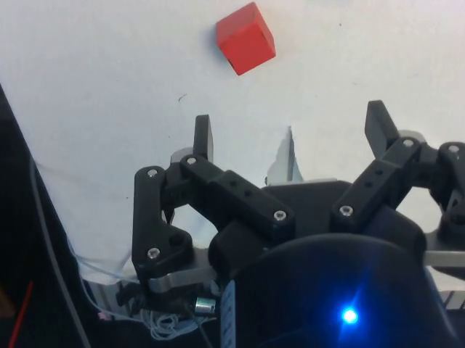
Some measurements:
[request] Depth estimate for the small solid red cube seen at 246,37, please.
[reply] ~18.5 inches
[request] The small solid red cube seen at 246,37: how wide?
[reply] ~2.3 inches
